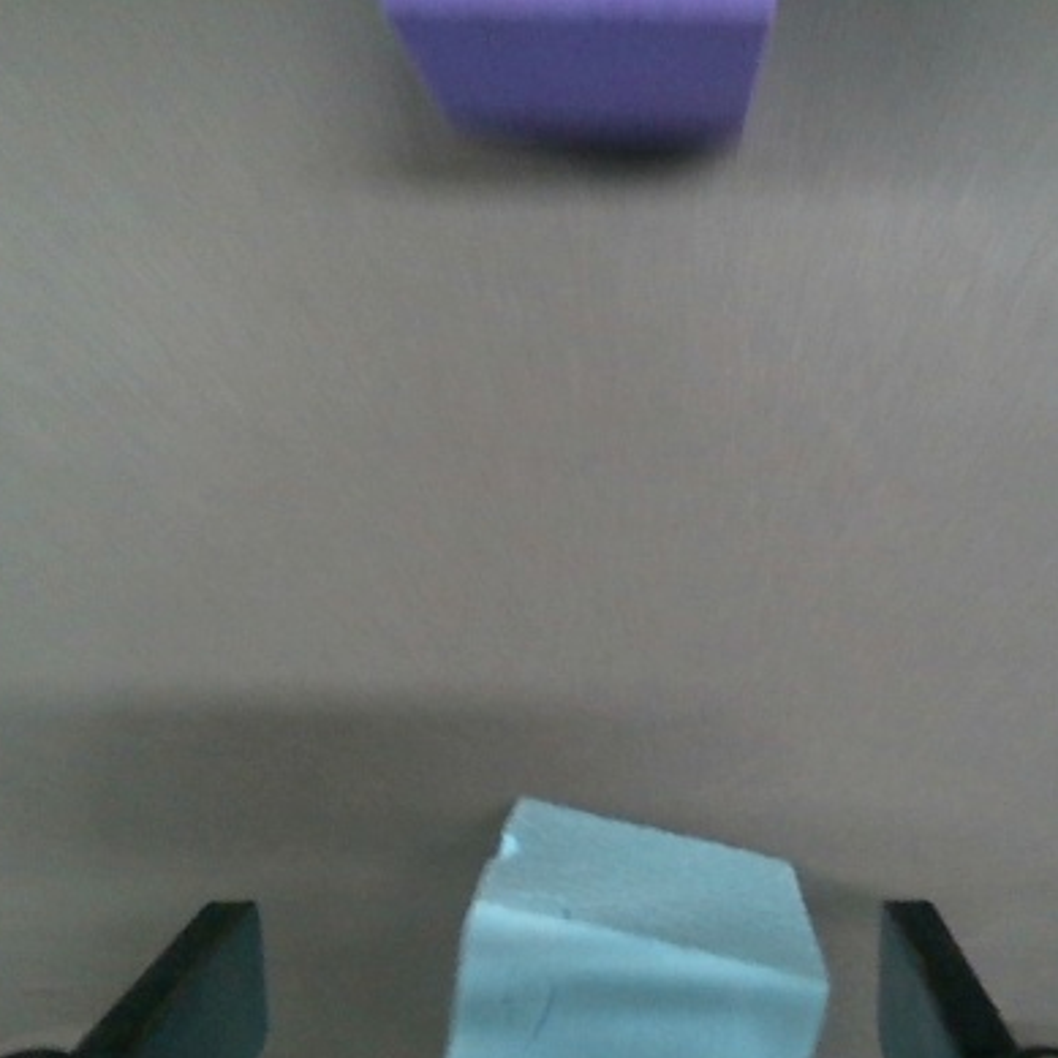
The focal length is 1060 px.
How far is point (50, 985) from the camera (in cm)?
23.2
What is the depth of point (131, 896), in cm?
23.0
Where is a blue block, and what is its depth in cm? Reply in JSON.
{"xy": [626, 1024], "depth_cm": 15.5}
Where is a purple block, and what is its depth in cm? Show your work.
Location: (572, 6)
Endpoints: (395, 31), (768, 31)
Size in pixels = 768 - 395 = 373 px
True size ≈ 6.1 cm
Distance = focal length · true size / size in pixels = 1060 · 6.1 / 373 = 17.3 cm
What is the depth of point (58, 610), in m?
0.226
